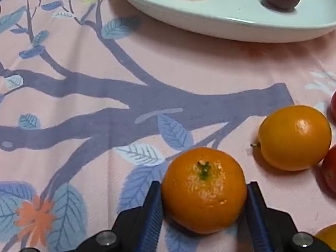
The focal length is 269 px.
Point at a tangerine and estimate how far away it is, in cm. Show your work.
Position in the image: (204, 189)
Opposite edges: (186, 229), (222, 151)
Size in pixels = sqrt((222 - 186)^2 + (229 - 151)^2) = 86 px
Physical size: about 3.7 cm
Distance from the camera = focal length * physical size / size in pixels = 269 * 3.7 / 86 = 11.6 cm
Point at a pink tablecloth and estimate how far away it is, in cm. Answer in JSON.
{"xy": [225, 70], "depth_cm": 19.1}
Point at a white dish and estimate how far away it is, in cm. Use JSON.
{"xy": [290, 29], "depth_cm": 17.2}
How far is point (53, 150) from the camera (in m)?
0.136
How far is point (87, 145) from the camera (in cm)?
14.0
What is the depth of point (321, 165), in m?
0.138
